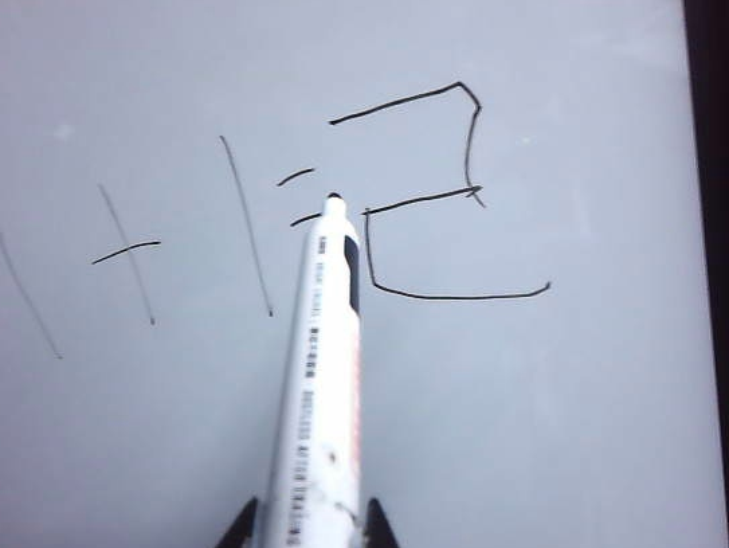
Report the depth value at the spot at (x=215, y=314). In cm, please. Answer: Around 43.6 centimetres
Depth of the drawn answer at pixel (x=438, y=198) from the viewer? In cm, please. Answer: Around 36.4 centimetres
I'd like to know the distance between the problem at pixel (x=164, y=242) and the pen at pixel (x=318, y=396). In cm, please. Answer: Around 34.2 centimetres
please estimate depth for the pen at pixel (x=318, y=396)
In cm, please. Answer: Around 10.8 centimetres
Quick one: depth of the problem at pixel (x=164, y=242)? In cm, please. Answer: Around 42.2 centimetres
